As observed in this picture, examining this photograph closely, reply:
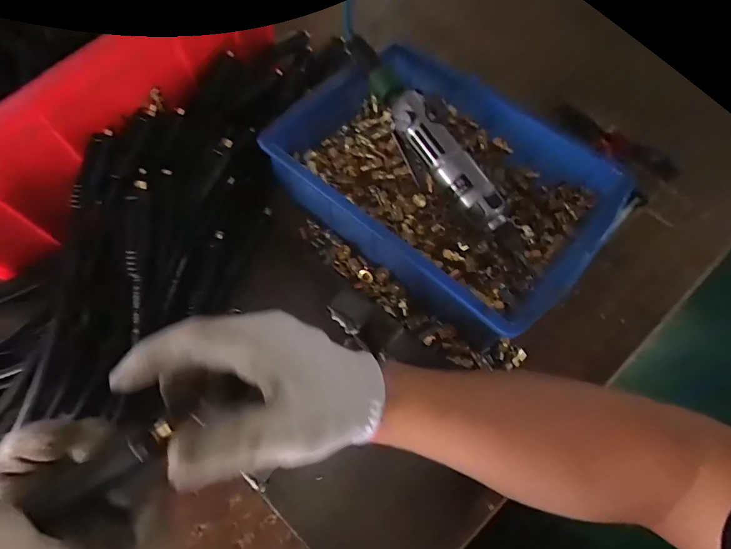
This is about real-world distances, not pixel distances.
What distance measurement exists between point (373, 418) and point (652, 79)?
49.1cm

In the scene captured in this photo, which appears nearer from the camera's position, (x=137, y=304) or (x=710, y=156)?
(x=137, y=304)

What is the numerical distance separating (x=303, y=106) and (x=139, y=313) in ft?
0.793

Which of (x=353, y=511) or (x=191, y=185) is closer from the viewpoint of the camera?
(x=353, y=511)

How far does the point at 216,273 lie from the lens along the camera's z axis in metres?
0.358

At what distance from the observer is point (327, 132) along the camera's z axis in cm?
41.3

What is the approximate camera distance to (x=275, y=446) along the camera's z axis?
20.2cm

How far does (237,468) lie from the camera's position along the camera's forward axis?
19.1cm

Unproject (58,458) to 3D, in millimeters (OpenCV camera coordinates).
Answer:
(-169, 101, 214)

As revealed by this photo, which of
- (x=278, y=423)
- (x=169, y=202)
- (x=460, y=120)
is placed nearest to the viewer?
(x=278, y=423)

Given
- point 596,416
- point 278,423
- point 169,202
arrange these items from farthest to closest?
point 169,202, point 596,416, point 278,423

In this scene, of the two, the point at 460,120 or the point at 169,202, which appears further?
the point at 460,120

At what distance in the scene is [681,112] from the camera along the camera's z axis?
15.24 inches

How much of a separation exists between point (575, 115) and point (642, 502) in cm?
41.2

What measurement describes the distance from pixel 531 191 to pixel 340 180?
199 millimetres

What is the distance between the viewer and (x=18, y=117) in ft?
1.002

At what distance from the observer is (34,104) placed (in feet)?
1.020

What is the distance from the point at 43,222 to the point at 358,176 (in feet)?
0.986

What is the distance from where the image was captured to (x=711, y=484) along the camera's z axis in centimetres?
24.2

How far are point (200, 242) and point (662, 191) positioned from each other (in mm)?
505

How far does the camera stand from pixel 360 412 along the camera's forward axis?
252 millimetres

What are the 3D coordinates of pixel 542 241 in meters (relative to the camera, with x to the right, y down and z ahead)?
(0.164, -0.031, 0.362)

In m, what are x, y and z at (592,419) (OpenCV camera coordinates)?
(0.163, 0.104, 0.281)
